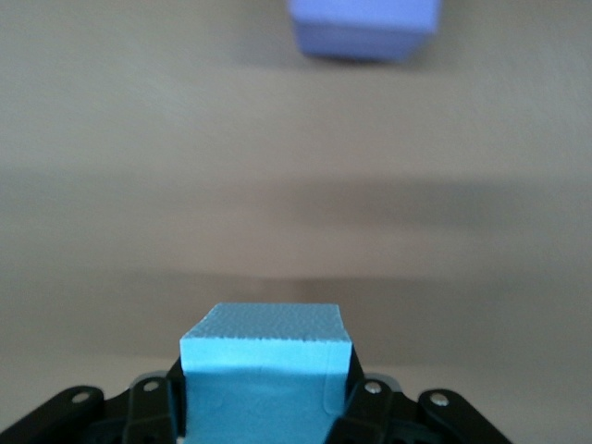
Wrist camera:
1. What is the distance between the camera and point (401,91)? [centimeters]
Around 21 centimeters.
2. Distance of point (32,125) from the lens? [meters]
Close to 0.22 meters.
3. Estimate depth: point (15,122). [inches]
The depth is 9 inches.
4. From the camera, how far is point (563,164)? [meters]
Maybe 0.22 meters.
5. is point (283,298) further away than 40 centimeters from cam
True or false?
False.
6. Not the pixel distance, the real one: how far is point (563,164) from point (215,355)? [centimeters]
My estimate is 23 centimeters.
